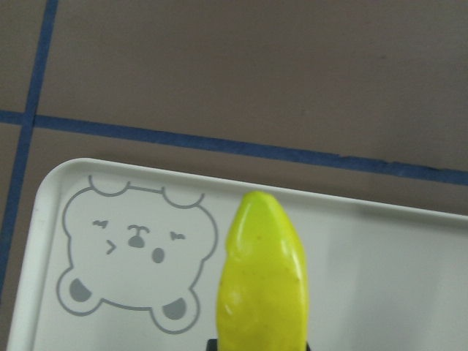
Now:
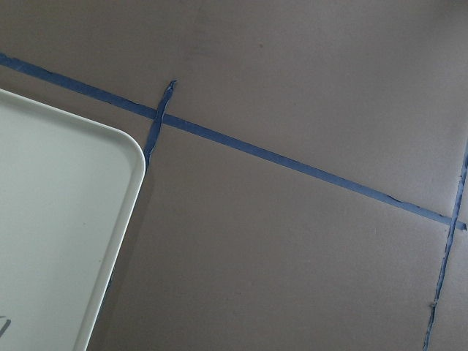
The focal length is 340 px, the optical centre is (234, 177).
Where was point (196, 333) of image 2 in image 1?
out of view
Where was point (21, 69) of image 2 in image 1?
[407, 174]
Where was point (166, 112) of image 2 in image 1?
out of view
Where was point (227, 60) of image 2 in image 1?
out of view
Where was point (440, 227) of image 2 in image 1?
out of view
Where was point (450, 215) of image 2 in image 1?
out of view
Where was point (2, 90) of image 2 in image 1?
[401, 206]
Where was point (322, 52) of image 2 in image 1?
out of view
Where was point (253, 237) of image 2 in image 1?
out of view
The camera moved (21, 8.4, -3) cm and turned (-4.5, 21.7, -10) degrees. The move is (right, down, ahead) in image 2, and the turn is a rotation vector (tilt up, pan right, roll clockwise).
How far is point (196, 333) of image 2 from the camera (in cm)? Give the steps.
In image 1: out of view, so can't triangulate
Depth by eye: about 33.9 cm
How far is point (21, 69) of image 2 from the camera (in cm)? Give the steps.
In image 1: (407, 174)
Lens distortion: small
Without the rotation = (407, 174) rotated by (4.5, -21.7, 10) degrees = (266, 165)
Disparity in x = 266 - 21 = 245 px
Pixels from centre = 266 - 234 = 32 px
Depth = (focal length * move right - pixels from centre * move ahead) / disparity = (340 * 21 - 32 * (-3)) / 245 = (7140 - (-96)) / 245 = 7236 / 245 = 29.5 cm
